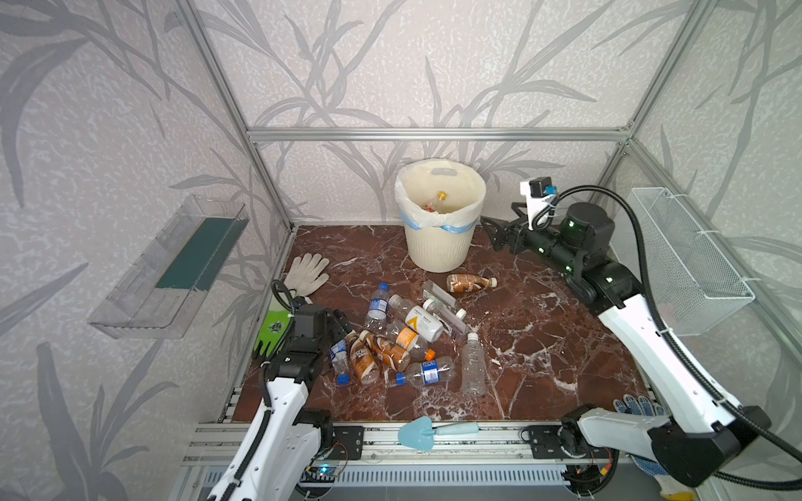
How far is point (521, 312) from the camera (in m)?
0.991
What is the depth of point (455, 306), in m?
0.991
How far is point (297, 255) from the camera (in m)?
1.134
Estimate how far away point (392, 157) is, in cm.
105.9
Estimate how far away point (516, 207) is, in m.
0.671
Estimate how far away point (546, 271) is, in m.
1.099
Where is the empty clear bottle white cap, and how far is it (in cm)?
(473, 351), 89.2 cm
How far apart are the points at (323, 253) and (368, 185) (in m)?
0.304
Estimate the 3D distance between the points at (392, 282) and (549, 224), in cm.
62.2
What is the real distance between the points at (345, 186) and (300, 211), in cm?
23.7
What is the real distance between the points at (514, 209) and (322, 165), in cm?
71.3
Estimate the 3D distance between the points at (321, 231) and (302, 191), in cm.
17.0
